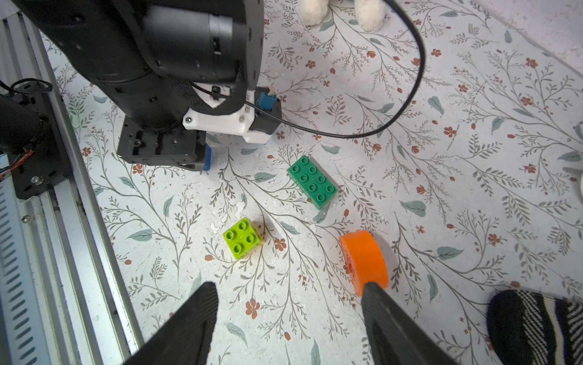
Let me check the distance from the surface at (259, 261) to the surface at (234, 173).
Answer:
11.8 centimetres
i need the depth for the surface at (259, 261)
Answer:
25.7 centimetres
I need to know which is nearer the camera, the surface at (379, 349) or the surface at (234, 173).
Answer:
The surface at (379, 349)
camera to the surface at (243, 160) distance pls
Answer:
30.0 centimetres
What is the distance between the camera and the surface at (374, 87)?
Answer:
33.0 centimetres
